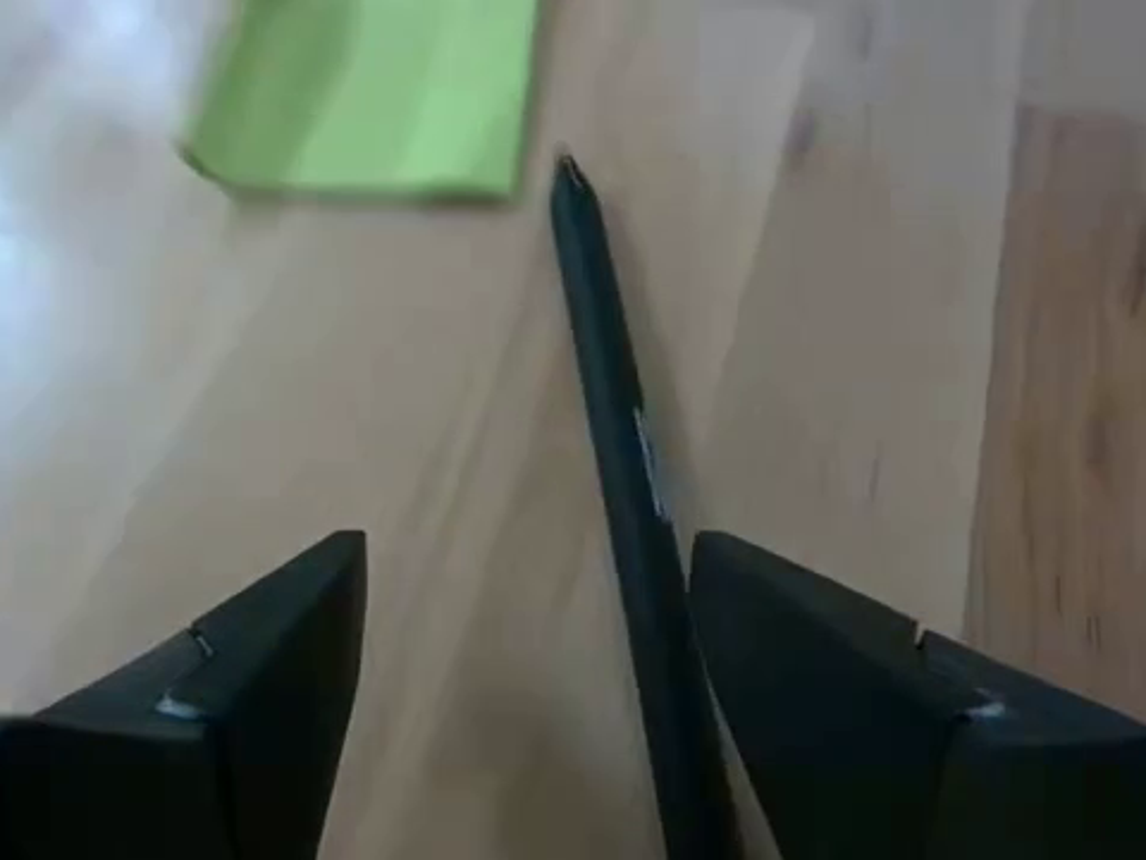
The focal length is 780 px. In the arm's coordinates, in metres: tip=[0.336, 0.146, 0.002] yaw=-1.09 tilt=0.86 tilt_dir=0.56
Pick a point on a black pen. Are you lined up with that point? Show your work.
Black pen: pixel (695, 811)
Spot straight below the gripper: (548, 607)
Offset right in the image ~ 0.019 m
Offset up in the image ~ -0.030 m
Image right, in the arm's axes = (cos(yaw), sin(yaw)) = (cos(-1.09), sin(-1.09)) = (0.462, -0.887)
Image up, in the arm's axes = (-sin(yaw), cos(yaw)) = (0.887, 0.462)
Move = offset right * image right + offset up * image up = 0.019 * (0.462, -0.887) + (-0.030) * (0.887, 0.462) = (-0.018, -0.031) m
New position = tip + move = (0.336, 0.146) + (-0.018, -0.031) = (0.318, 0.115) m
Distance to move = sqrt((-0.018)**2 + (-0.031)**2) = 0.036 m
Lined up (within 0.02 m)? 0.036 >= 0.02, so no
